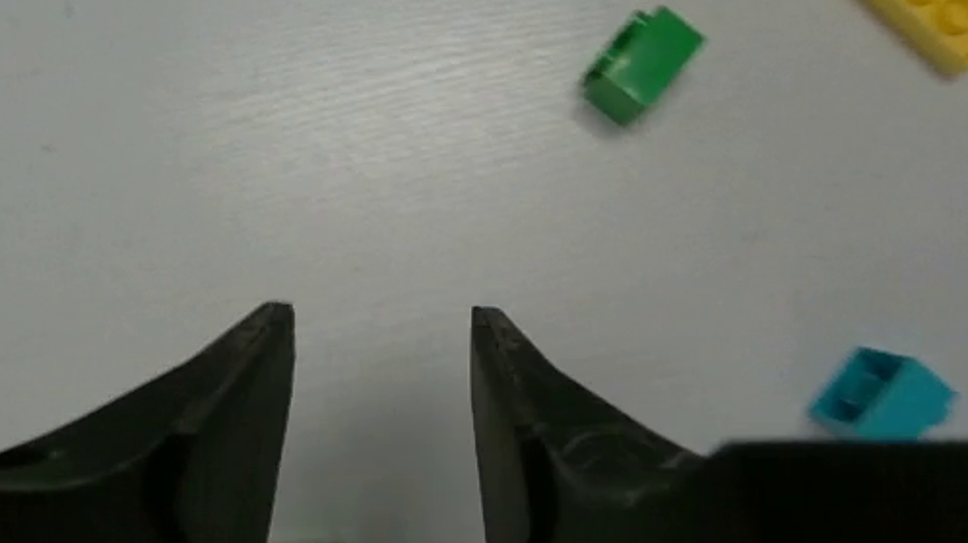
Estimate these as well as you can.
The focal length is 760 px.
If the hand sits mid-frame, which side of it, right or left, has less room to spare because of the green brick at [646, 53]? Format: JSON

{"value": "right"}

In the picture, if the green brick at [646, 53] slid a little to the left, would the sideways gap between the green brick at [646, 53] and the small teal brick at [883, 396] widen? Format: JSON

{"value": "yes"}

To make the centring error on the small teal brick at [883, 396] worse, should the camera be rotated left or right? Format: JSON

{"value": "left"}

